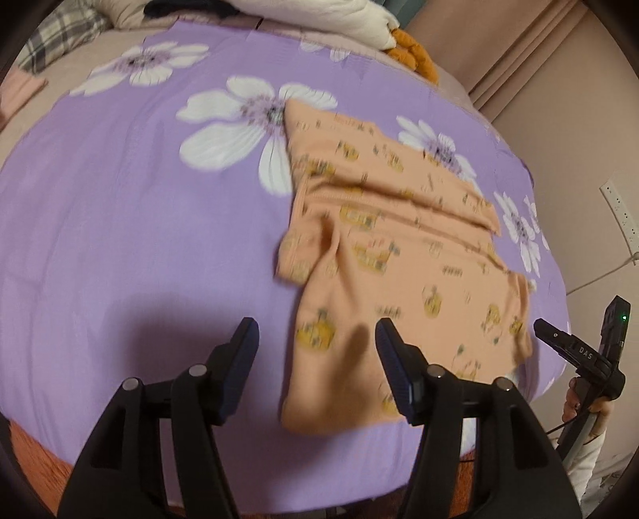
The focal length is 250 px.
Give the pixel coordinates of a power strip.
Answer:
(619,208)

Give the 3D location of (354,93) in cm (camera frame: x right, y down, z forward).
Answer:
(6.4, -31.7, 38.3)

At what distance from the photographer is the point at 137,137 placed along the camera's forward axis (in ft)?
0.52

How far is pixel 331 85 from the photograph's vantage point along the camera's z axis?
36.3 centimetres

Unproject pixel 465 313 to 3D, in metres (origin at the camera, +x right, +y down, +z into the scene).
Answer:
(0.145, 0.053, 0.212)

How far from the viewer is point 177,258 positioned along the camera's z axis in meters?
0.13

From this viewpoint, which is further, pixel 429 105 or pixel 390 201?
pixel 429 105

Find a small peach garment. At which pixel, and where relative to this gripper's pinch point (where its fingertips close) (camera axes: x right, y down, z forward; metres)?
(399,260), offset (0.068, -0.036, 0.073)

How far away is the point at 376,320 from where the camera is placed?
0.538ft

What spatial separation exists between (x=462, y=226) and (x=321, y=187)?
0.697ft

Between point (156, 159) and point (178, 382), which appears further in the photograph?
point (156, 159)

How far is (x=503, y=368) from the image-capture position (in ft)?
0.69

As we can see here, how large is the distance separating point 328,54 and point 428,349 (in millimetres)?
626

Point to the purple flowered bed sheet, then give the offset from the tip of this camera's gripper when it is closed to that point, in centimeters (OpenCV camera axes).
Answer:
(120, 220), offset (-13.6, -6.3, -0.6)

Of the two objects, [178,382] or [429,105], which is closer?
[178,382]

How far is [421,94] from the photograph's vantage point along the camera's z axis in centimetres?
48.8

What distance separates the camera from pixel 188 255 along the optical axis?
138 mm

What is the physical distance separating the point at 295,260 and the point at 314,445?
0.388ft

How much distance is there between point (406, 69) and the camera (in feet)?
1.64

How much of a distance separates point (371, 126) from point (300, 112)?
0.407 ft
